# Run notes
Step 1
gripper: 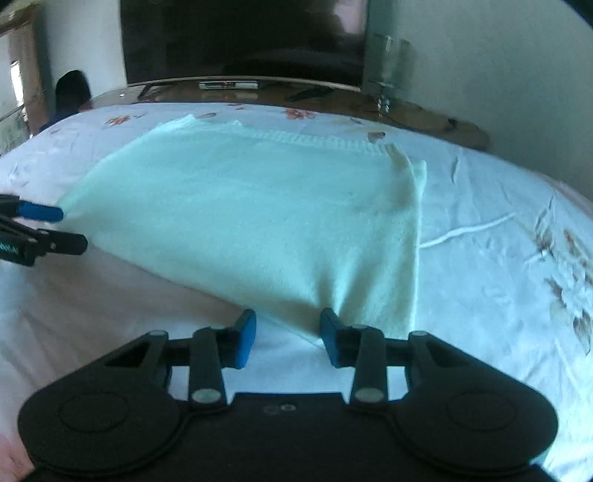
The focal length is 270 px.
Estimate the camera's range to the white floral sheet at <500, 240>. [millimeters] 232 mm
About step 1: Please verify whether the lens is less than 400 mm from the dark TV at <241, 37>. Nope
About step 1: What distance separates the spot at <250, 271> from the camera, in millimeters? 190 mm
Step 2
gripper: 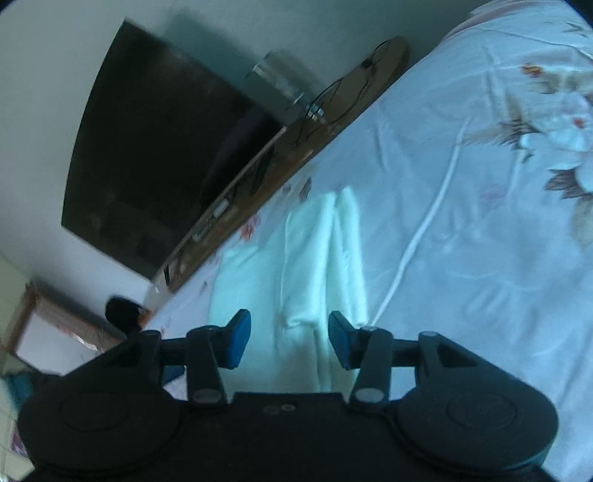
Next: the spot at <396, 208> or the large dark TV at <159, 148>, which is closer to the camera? The spot at <396, 208>
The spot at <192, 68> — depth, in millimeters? 683 mm
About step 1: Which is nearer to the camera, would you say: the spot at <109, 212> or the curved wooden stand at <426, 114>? The spot at <109, 212>
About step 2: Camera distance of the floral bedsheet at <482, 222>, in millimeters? 158 mm
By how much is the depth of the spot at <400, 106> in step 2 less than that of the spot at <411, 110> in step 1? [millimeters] 565 mm
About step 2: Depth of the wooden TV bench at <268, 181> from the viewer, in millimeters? 895 mm
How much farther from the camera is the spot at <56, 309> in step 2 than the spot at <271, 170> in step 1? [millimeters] 1951 mm
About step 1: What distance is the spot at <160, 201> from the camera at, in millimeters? 248 mm
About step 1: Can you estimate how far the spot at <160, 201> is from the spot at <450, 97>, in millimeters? 1137 mm
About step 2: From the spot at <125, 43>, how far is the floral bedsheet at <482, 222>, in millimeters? 1036 mm
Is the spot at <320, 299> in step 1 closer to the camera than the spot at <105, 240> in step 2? Yep
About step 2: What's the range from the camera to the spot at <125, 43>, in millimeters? 579 mm
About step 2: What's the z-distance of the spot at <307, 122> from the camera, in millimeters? 915 mm
